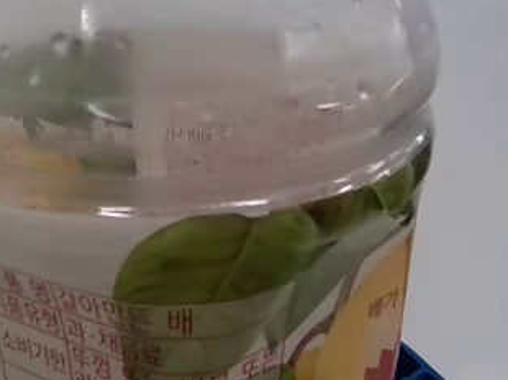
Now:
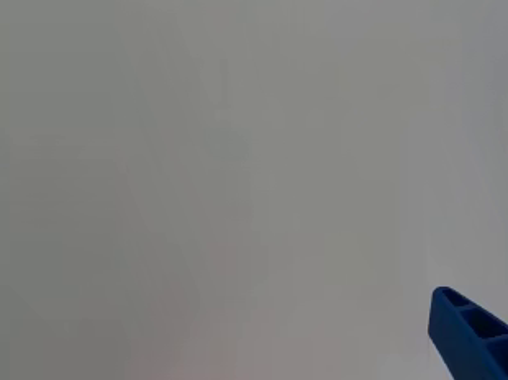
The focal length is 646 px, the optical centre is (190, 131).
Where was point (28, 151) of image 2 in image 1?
out of view
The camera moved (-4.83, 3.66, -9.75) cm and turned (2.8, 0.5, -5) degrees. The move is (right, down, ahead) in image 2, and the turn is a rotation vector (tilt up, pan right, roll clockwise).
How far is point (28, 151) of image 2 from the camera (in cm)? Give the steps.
Same point in image 1: out of view, so can't triangulate
Depth by eye ≈ 25.2 cm
